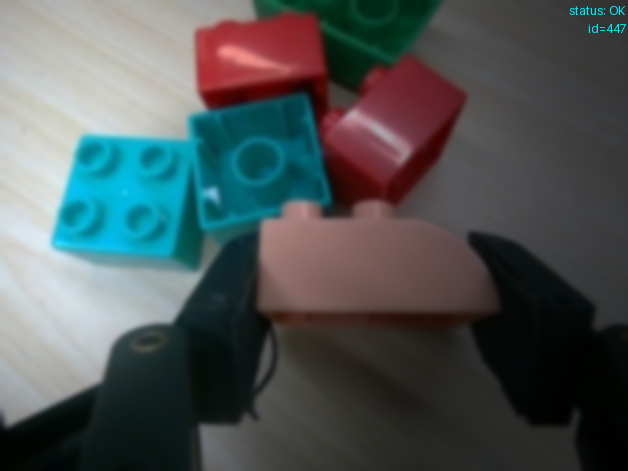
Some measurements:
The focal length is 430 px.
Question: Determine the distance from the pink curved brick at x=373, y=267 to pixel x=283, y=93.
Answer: 2.3 inches

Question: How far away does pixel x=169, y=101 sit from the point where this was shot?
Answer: 5.6 inches

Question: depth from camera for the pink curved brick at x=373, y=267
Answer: 3.0 inches

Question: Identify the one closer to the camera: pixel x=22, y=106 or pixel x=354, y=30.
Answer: pixel x=354, y=30

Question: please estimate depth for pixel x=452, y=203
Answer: 4.9 inches

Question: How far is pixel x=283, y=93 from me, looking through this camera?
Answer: 4.3 inches

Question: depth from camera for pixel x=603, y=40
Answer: 5.4 inches

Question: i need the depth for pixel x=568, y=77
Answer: 5.3 inches

